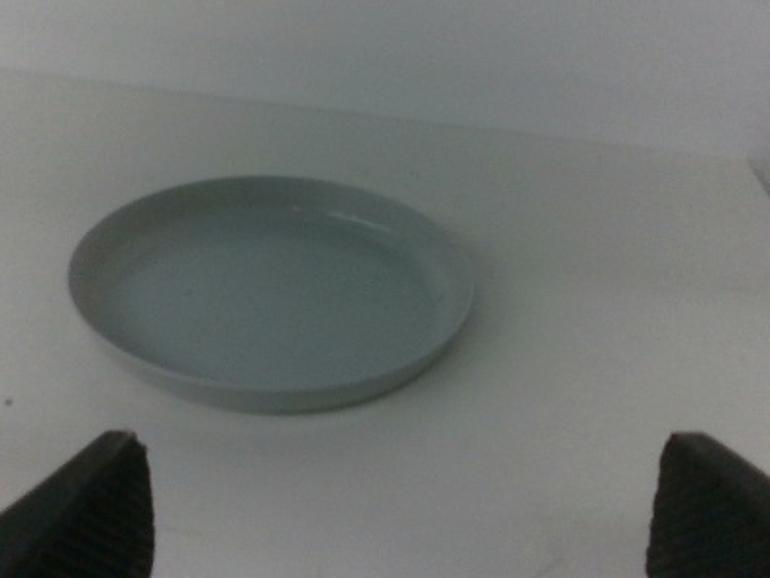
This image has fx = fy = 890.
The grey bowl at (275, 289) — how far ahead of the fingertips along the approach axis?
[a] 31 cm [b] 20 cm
a

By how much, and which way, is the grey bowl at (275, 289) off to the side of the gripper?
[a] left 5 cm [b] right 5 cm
a

